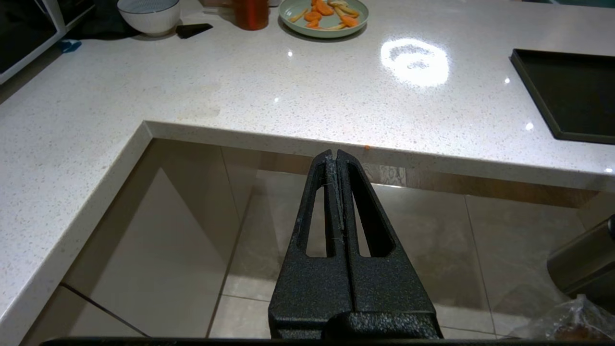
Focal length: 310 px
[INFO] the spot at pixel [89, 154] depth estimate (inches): 16.6
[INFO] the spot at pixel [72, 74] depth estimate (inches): 21.4
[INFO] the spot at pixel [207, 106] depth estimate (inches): 19.7
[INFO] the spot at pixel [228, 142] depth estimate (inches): 19.2
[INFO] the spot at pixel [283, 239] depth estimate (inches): 51.6
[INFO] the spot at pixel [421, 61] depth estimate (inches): 24.0
